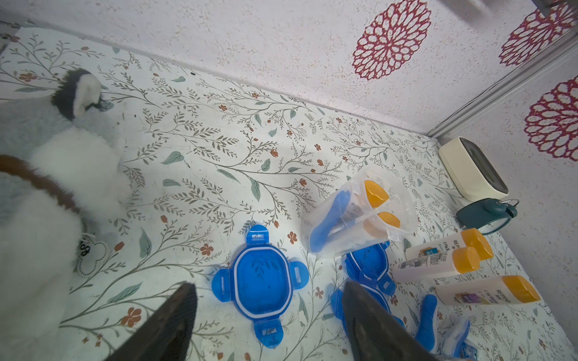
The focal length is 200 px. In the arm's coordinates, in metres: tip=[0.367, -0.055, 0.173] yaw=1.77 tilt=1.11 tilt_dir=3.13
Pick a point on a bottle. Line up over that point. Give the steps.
Bottle: at (502, 290)
Going straight down, the gripper lands at: (216, 311)
Error right in the picture ≈ 0.410 m
Error up in the picture ≈ 0.029 m
Picture right, in the arm's axes = (cos(yaw), sin(yaw)) = (cos(1.77), sin(1.77)) = (-0.198, 0.980)
Picture up, in the arm's axes = (-sin(yaw), cos(yaw)) = (-0.980, -0.198)
Move = error right × picture right + error up × picture up = 0.410 × (-0.198, 0.980) + 0.029 × (-0.980, -0.198) = (-0.110, 0.396) m
New position = tip + move = (0.367, -0.055) + (-0.110, 0.396) = (0.257, 0.341) m
Distance to move = √((-0.110)² + 0.396²) = 0.411 m
Lined up already (within 0.02 m)? 0.411 ≥ 0.02, so no
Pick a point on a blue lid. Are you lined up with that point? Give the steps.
Blue lid: at (259, 282)
Going straight down, the gripper lands at: (216, 311)
Error right in the picture ≈ 0.049 m
Error up in the picture ≈ 0.031 m
Picture right, in the arm's axes = (cos(yaw), sin(yaw)) = (cos(1.77), sin(1.77)) = (-0.198, 0.980)
Picture up, in the arm's axes = (-sin(yaw), cos(yaw)) = (-0.980, -0.198)
Move = error right × picture right + error up × picture up = 0.049 × (-0.198, 0.980) + 0.031 × (-0.980, -0.198) = (-0.040, 0.042) m
New position = tip + move = (0.367, -0.055) + (-0.040, 0.042) = (0.327, -0.013) m
Distance to move = √((-0.040)² + 0.042²) = 0.058 m
Lined up (within 0.02 m)? 0.058 ≥ 0.02, so no
